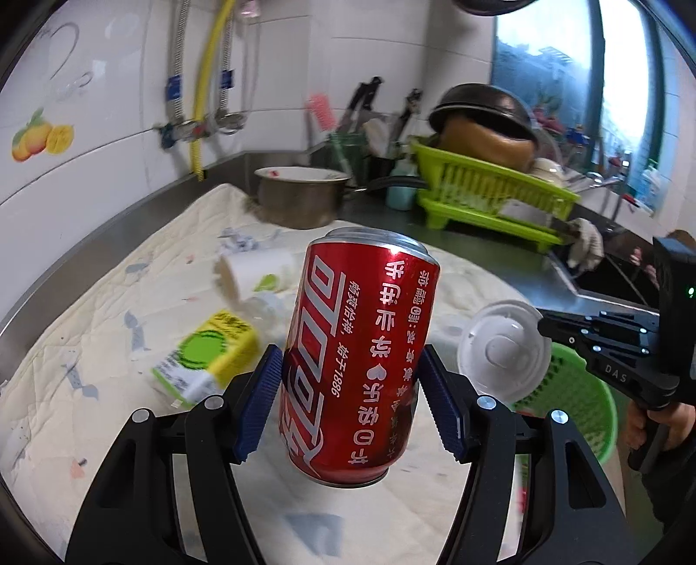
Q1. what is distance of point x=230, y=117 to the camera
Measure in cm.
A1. 41.1 centimeters

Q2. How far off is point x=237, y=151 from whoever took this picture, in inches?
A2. 22.5 inches

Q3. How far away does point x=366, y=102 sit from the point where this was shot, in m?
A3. 0.668 meters

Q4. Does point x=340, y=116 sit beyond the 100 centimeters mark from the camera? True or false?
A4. false

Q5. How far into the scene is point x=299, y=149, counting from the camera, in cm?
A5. 58.4 centimeters

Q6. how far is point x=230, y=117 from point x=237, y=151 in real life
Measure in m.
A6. 0.169 meters

